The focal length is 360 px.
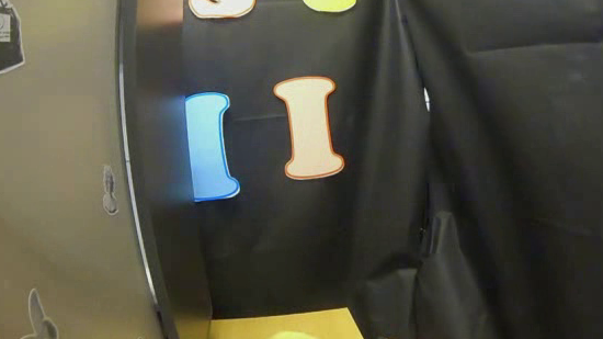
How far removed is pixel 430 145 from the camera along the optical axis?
864mm

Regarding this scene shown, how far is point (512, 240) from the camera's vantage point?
1.998 feet

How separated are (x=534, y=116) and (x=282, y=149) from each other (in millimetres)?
600

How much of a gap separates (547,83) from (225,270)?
0.892 metres

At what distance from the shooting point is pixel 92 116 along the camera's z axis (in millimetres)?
261

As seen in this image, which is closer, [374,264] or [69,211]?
[69,211]

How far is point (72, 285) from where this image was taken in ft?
0.651

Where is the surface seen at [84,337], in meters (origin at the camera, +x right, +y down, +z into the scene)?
(-0.157, 0.134, 0.193)

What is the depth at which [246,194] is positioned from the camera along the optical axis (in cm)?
89.1

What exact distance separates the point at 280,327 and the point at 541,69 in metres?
0.829

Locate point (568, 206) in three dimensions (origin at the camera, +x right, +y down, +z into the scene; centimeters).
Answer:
(46.9, 6.0, 48.7)

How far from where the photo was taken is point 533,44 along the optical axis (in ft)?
1.746

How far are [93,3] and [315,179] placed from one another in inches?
29.05

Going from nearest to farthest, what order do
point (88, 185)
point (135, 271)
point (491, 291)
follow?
point (88, 185) < point (135, 271) < point (491, 291)

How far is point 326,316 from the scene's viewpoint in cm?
79.3

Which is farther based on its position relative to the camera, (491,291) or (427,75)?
(427,75)

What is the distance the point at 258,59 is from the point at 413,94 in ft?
1.369

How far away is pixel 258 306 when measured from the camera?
0.901 m

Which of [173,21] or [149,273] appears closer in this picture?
[149,273]

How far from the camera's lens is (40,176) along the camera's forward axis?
7.04 inches

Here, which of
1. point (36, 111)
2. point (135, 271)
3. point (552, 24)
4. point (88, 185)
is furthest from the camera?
point (552, 24)

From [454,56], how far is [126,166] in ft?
2.404

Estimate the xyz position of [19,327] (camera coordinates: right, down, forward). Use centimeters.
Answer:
(-15.2, 9.2, 12.6)
